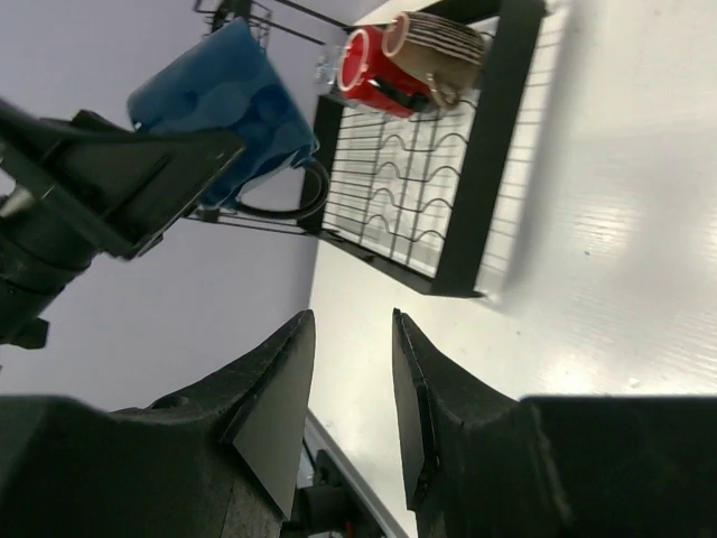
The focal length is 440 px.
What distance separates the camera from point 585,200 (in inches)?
13.93

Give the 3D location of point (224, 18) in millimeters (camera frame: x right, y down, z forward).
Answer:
(-193, -335, 587)

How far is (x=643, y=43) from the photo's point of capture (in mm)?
323

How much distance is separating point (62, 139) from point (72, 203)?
0.104 feet

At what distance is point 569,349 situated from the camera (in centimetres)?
35.4

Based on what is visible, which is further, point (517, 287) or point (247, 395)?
point (517, 287)

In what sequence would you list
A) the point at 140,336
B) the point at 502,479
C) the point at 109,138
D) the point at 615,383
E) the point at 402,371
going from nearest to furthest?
the point at 502,479, the point at 402,371, the point at 109,138, the point at 615,383, the point at 140,336

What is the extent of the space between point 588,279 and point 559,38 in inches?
8.65

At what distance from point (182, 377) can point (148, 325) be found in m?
0.116

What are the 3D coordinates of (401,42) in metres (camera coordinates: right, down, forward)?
(0.032, -0.211, 0.411)

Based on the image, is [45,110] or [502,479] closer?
[502,479]

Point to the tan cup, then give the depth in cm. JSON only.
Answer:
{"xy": [437, 46], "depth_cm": 41.6}

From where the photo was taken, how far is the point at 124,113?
682 mm

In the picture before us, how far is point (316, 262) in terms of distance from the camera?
0.832 metres

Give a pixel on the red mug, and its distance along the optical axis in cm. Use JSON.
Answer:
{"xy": [375, 73], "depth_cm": 47.7}

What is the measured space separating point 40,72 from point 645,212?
0.781 meters

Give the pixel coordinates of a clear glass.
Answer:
(327,70)

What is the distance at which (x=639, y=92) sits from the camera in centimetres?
32.3

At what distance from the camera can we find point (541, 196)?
391 millimetres

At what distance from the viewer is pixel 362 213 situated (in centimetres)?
64.7
